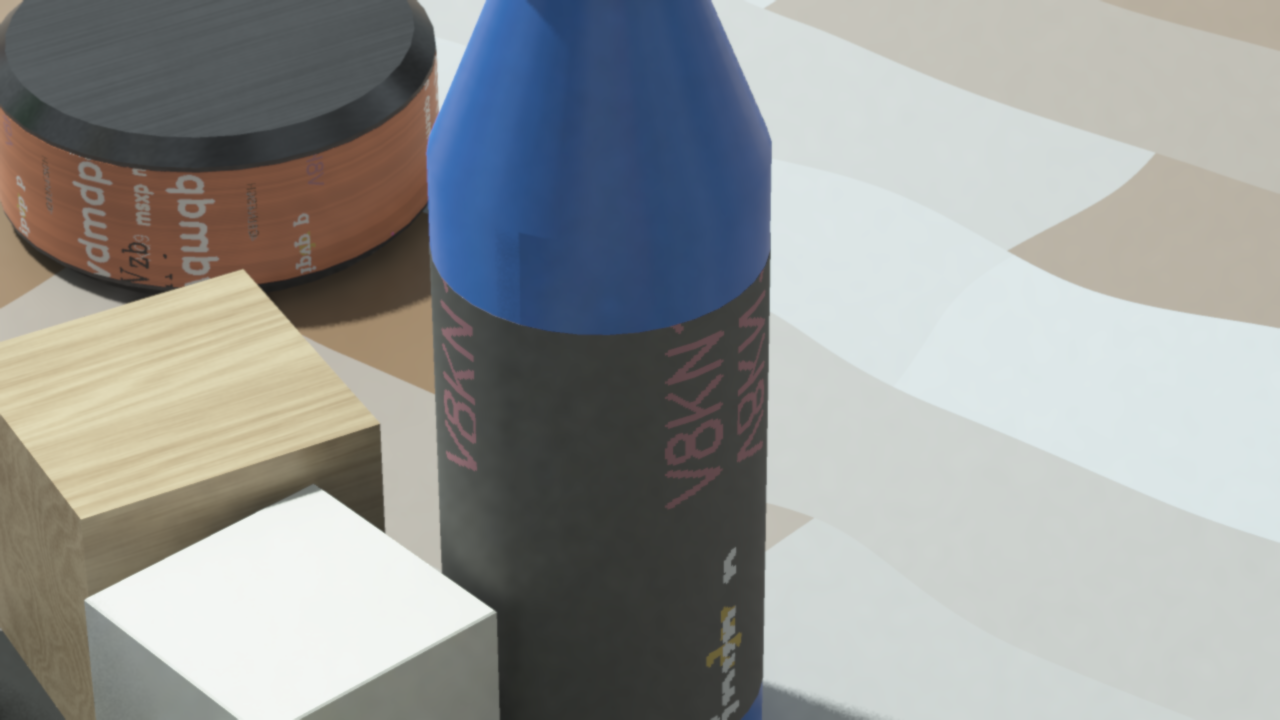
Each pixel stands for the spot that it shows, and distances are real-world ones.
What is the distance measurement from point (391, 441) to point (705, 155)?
0.16 meters

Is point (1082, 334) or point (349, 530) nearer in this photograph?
point (349, 530)

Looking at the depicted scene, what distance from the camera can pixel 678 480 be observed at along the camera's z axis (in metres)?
0.61

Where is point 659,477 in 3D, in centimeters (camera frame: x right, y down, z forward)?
(0.3, 1.7, 61.3)

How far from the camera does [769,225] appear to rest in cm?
61.2

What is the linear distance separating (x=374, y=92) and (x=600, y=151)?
19.3 centimetres

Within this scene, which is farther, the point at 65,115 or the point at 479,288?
the point at 65,115

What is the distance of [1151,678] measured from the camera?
68.4 centimetres

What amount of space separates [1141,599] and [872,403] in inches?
2.81

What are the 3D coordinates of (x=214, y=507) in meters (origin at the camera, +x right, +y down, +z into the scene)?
(-0.066, 0.023, 0.647)

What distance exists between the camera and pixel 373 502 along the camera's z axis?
0.66 metres

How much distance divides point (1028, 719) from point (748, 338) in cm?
10.0

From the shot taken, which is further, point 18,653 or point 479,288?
point 18,653

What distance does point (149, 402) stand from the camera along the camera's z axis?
66.1 centimetres

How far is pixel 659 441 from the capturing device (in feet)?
2.00

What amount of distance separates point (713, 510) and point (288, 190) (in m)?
0.17

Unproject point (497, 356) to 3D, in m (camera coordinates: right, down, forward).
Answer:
(-0.021, -0.001, 0.605)

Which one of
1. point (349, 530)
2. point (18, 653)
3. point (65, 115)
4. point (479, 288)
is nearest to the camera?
point (479, 288)

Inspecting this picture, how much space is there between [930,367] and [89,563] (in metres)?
0.18

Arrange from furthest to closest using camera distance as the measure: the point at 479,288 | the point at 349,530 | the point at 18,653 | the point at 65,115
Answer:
1. the point at 65,115
2. the point at 18,653
3. the point at 349,530
4. the point at 479,288

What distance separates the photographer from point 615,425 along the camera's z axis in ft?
1.99

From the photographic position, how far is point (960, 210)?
2.631 feet

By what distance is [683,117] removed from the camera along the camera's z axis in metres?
0.59
